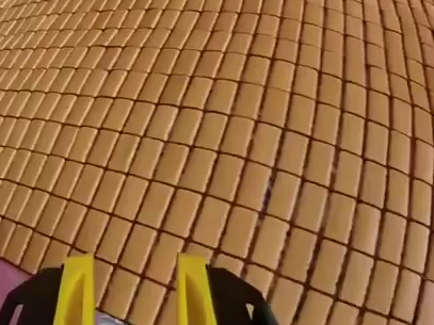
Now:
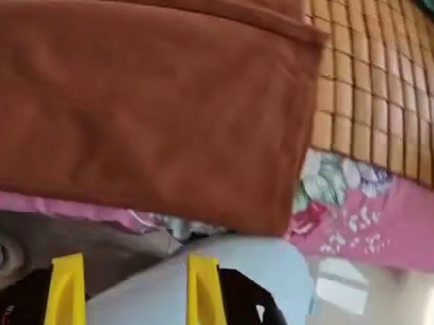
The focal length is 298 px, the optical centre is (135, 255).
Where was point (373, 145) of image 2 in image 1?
out of view
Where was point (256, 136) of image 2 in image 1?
out of view
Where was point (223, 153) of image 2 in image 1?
out of view
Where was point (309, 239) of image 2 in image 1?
out of view
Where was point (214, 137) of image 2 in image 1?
out of view
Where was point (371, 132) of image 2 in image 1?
out of view
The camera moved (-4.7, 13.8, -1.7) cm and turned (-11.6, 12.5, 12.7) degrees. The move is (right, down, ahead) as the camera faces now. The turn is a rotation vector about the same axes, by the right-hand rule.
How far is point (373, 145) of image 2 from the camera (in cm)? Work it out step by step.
Same point in image 1: out of view, so can't triangulate
Depth by eye ≈ 21.7 cm
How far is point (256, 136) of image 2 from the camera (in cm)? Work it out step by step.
Same point in image 1: out of view, so can't triangulate
Depth by eye ≈ 22.7 cm
